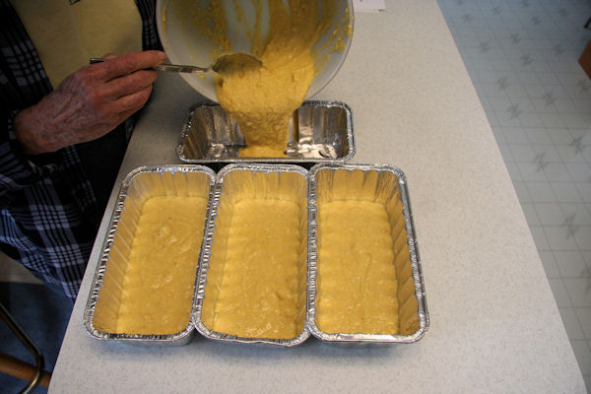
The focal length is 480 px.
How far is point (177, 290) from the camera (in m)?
0.480
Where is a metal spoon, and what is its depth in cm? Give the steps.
Position in the image: (214, 66)
Edge pixels: (90, 62), (261, 62)
Apparent size = 261 − 90 = 171 px
Physical size ≈ 18.2 cm
Distance = focal length × physical size ÷ apparent size = 480 × 18.2 ÷ 171 = 51.1 cm
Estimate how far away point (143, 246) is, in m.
0.508
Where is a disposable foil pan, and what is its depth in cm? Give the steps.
Position in the image: (127, 227)
Edge pixels: (107, 339), (168, 165)
Apparent size = √((168 − 107)² + (339 − 165)²) = 184 px
Physical size ≈ 19.8 cm
Distance = focal length × physical size ÷ apparent size = 480 × 19.8 ÷ 184 = 51.7 cm
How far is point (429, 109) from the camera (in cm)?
62.4
